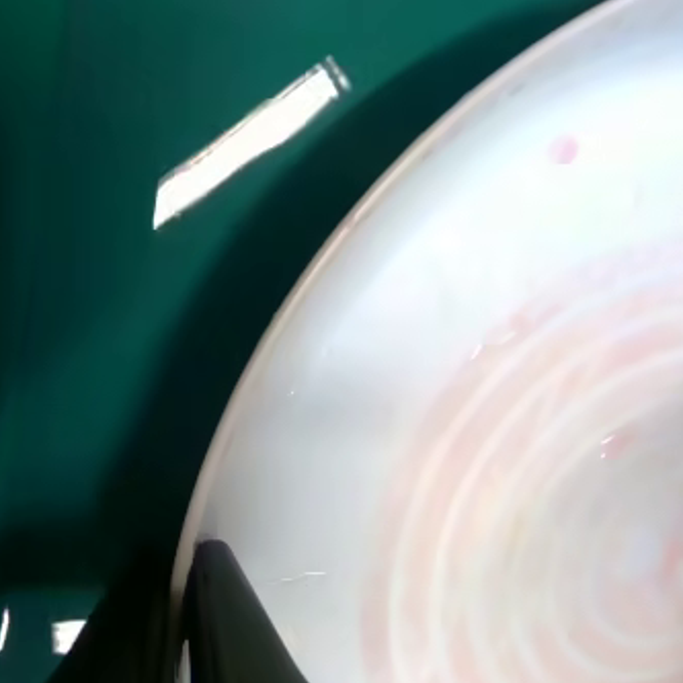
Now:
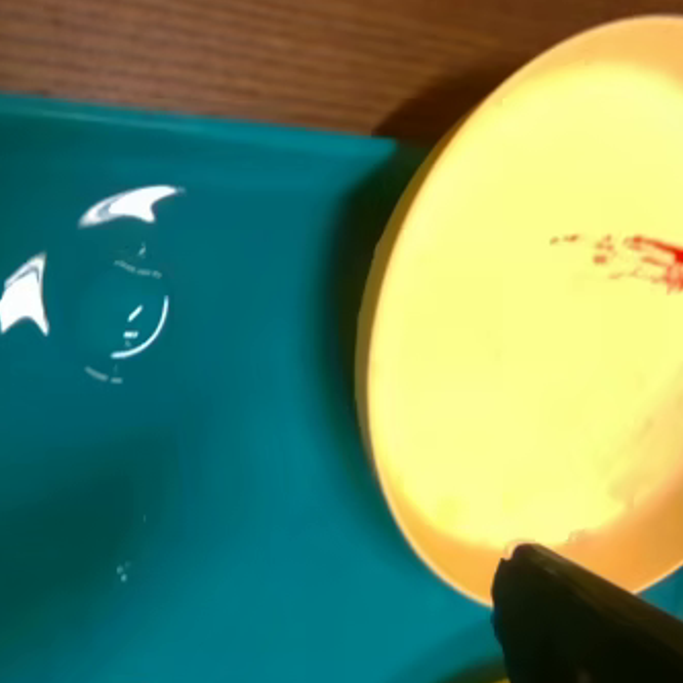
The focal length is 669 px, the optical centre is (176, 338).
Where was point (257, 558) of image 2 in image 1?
out of view
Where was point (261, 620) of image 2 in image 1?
out of view
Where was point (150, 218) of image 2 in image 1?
out of view
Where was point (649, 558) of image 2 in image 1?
out of view
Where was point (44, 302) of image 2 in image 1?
out of view
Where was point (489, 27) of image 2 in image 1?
out of view
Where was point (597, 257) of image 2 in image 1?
out of view
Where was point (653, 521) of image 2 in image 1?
out of view
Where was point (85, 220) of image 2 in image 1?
out of view
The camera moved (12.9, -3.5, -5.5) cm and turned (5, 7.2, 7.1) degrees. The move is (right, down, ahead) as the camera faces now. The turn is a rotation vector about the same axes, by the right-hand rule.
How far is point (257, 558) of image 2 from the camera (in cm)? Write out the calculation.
Match in image 1: out of view, so can't triangulate
Depth by eye: about 20.5 cm
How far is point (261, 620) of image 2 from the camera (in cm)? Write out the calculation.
Match in image 1: out of view, so can't triangulate
Depth by eye: about 20.8 cm
